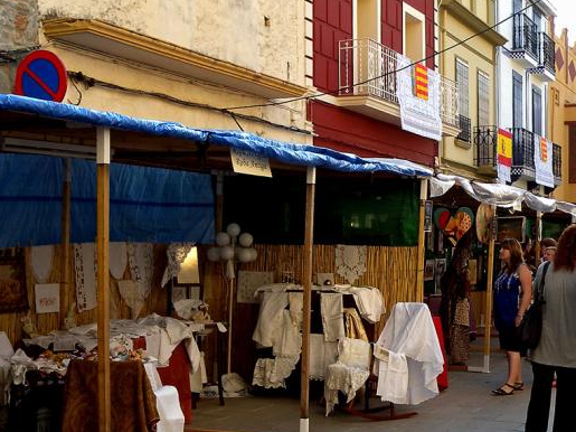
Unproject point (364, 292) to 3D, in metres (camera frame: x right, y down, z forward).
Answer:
(0.76, 0.76, 10.97)

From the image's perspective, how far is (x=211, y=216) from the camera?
11892mm

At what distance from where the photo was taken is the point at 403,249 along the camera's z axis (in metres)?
11.6

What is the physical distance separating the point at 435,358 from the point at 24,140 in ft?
14.9

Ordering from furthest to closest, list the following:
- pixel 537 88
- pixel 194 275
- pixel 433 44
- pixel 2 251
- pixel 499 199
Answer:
pixel 537 88 → pixel 433 44 → pixel 499 199 → pixel 194 275 → pixel 2 251

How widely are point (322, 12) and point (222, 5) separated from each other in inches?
134

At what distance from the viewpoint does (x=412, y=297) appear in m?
11.6

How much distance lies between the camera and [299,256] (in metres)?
11.9

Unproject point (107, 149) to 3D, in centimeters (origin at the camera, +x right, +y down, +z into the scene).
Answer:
(-110, -41, 672)

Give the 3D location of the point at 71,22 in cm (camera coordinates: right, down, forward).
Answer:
(-244, -216, 1242)

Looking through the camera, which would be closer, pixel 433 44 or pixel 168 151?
pixel 168 151

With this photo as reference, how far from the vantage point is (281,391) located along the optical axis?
1198 centimetres

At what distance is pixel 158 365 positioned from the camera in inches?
321

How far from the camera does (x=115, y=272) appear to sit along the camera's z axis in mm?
10625

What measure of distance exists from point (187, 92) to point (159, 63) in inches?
43.4

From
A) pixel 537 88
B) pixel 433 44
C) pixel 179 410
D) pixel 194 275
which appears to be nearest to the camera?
pixel 179 410

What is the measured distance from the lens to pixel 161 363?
8.76m

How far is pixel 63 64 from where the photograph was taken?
11.7 meters

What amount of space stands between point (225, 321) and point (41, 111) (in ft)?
20.9

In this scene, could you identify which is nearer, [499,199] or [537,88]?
[499,199]

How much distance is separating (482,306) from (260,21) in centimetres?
652

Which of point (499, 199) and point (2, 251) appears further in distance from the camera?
point (499, 199)

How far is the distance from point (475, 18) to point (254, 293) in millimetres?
16493
